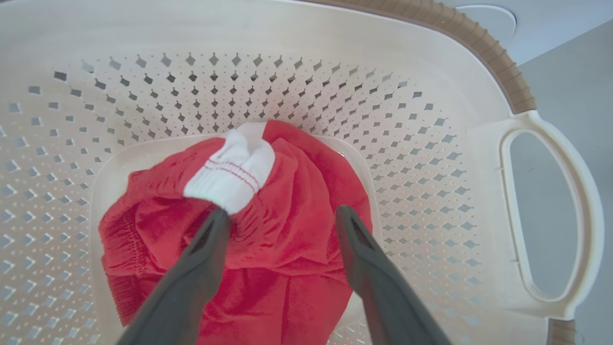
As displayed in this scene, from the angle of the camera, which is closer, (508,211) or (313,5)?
(313,5)

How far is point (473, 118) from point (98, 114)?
0.228 metres

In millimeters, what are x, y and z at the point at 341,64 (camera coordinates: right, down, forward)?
(20, -63, 163)

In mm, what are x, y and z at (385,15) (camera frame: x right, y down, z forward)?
(40, -79, 141)

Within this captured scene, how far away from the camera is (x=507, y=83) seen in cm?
15.9

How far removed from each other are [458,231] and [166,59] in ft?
0.736

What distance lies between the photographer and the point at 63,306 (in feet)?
0.437

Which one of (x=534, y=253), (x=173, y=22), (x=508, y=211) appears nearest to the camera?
(x=173, y=22)

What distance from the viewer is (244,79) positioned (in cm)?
16.5

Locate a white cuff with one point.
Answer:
[231, 173]

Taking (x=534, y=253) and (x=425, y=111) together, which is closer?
(x=425, y=111)

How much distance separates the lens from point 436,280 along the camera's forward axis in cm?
21.4

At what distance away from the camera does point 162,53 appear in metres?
0.132

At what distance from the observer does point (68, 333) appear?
0.133 m

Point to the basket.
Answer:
(491, 58)

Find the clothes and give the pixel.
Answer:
(270, 251)

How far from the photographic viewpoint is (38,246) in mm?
122

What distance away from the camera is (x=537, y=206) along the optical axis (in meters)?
0.367

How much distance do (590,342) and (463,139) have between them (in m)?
0.415

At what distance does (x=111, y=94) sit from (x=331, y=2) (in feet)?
0.410
